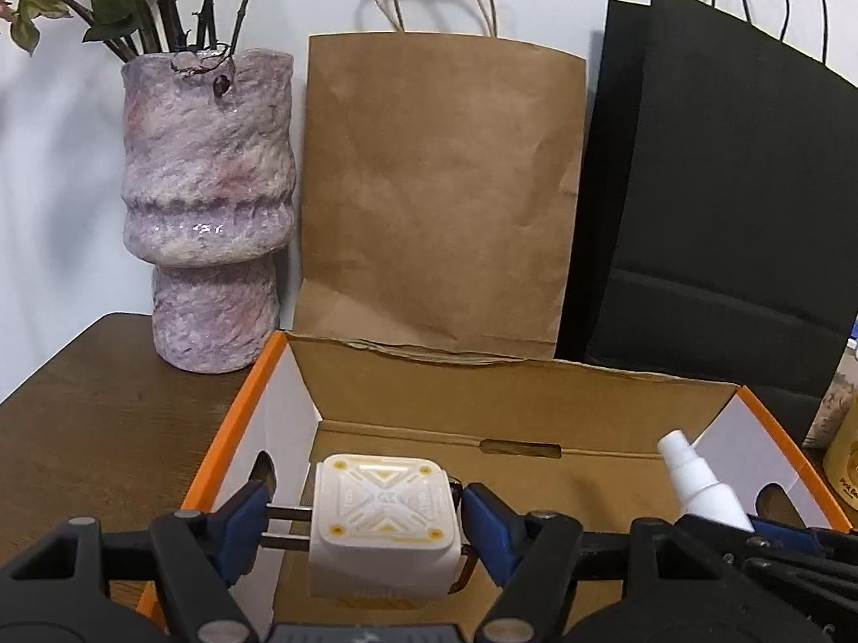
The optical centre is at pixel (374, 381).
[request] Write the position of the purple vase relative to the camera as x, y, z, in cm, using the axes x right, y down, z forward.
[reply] (-10.4, -10.5, 29.4)
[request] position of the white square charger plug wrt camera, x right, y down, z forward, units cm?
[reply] (0.4, 4.2, 12.7)
